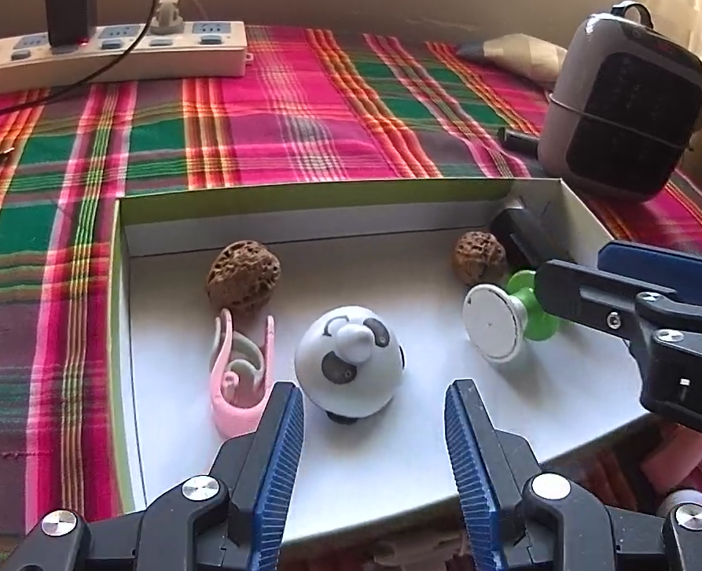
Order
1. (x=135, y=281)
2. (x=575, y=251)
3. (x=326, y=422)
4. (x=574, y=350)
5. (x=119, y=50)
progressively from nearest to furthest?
(x=326, y=422)
(x=135, y=281)
(x=574, y=350)
(x=575, y=251)
(x=119, y=50)

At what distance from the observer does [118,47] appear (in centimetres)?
31.6

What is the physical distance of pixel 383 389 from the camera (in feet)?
0.58

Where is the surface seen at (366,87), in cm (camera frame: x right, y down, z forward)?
(1.2, -16.7, 38.7)

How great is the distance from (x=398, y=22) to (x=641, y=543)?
61.1 centimetres

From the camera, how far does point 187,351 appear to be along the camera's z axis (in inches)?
7.19

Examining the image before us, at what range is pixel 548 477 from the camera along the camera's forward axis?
0.08m

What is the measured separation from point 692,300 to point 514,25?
0.56 metres

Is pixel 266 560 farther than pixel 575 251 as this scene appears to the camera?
No

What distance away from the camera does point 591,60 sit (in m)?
0.27

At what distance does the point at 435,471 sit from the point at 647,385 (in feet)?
0.30

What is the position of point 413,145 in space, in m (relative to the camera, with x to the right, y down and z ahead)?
(0.043, -0.097, 0.326)

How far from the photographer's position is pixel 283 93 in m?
0.35

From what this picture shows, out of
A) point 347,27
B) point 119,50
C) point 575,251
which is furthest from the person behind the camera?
point 347,27

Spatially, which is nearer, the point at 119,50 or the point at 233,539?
the point at 233,539

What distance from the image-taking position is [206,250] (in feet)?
0.72

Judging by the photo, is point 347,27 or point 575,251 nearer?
point 575,251

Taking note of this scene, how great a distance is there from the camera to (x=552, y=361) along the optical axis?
8.42 inches

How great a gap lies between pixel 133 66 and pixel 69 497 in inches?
12.45

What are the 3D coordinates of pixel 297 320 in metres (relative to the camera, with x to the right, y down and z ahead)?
(-0.023, 0.015, 0.204)

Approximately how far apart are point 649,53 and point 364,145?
0.21 metres

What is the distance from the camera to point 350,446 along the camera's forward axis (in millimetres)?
169

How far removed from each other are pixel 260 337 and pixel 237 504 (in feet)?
0.40
